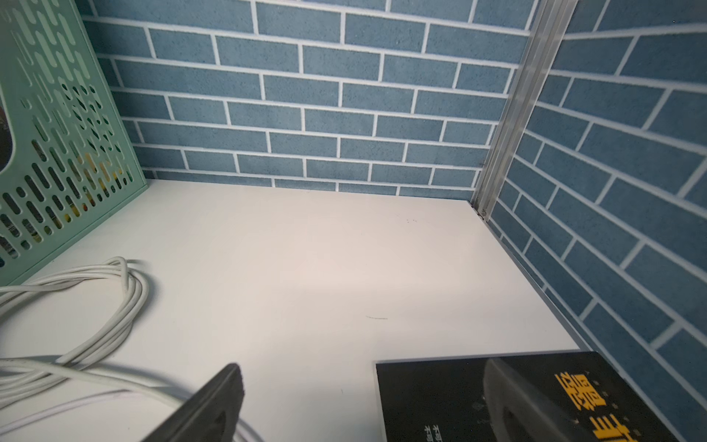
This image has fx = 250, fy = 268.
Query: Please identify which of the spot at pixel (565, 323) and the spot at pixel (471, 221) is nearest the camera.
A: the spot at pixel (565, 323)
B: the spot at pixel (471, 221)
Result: A: the spot at pixel (565, 323)
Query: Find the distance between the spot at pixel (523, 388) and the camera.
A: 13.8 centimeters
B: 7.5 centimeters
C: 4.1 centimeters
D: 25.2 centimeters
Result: B: 7.5 centimeters
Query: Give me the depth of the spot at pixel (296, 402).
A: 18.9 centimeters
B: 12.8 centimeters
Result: A: 18.9 centimeters
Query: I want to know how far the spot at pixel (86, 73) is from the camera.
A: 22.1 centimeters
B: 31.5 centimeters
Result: B: 31.5 centimeters
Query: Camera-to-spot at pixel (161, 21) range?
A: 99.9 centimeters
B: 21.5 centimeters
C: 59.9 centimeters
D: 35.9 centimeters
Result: D: 35.9 centimeters
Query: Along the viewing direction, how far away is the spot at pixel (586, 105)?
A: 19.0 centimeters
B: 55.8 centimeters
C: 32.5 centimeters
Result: C: 32.5 centimeters
